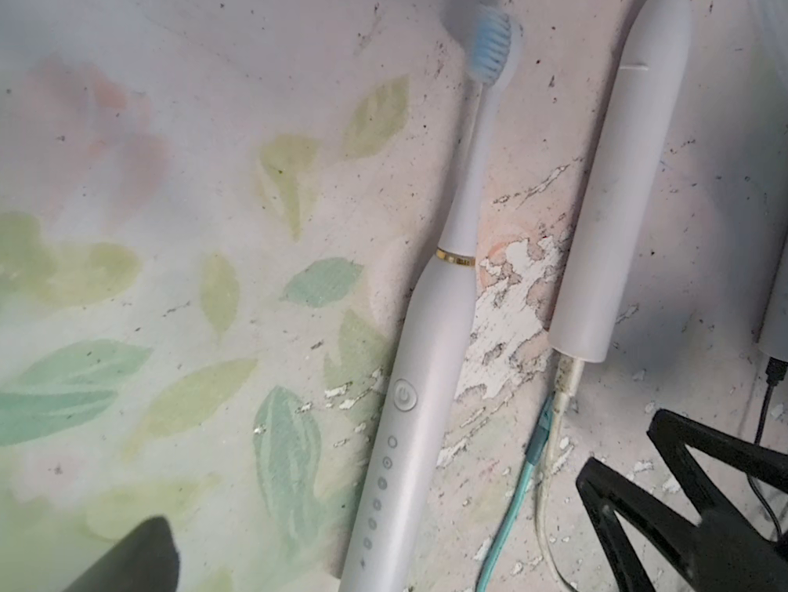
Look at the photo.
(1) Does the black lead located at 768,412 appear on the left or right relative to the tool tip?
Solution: right
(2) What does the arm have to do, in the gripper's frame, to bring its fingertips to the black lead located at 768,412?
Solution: right 21.3 cm, down 16.2 cm, forward 18.5 cm
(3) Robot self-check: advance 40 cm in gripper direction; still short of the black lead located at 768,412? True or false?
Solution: false
